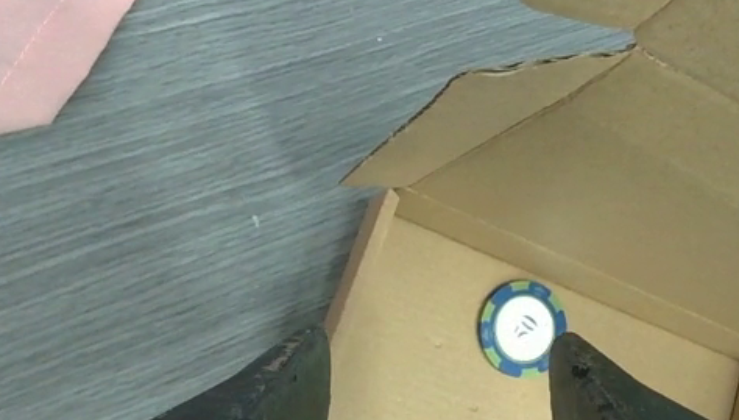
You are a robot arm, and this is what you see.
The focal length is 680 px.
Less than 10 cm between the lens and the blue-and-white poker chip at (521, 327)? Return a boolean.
False
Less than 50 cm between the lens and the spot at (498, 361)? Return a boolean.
True
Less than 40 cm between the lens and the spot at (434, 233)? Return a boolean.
True
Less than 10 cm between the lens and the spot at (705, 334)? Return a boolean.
False
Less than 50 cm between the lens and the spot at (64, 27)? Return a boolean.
True
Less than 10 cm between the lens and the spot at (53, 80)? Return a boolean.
False
